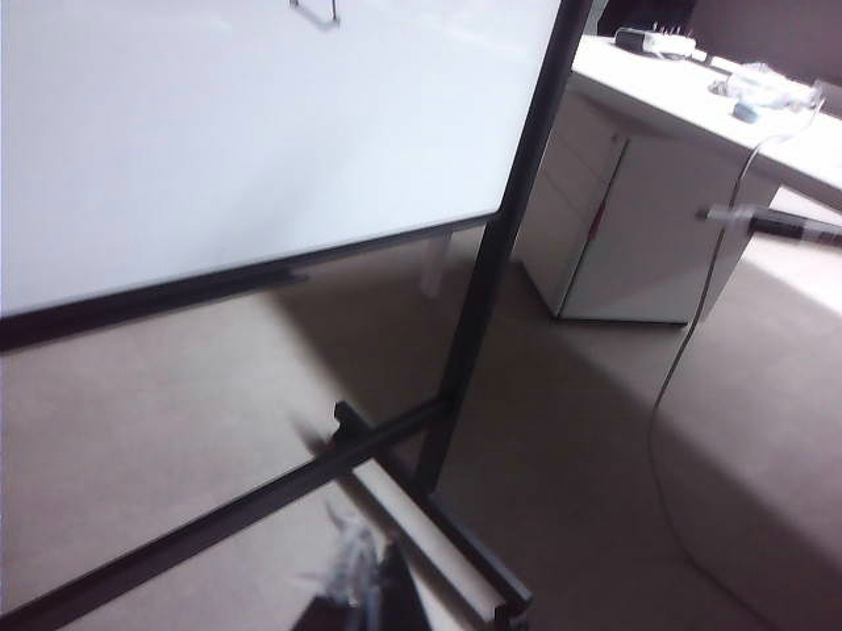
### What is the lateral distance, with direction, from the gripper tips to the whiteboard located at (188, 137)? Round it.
left by 17 cm

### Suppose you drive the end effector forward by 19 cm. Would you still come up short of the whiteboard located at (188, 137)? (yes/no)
yes

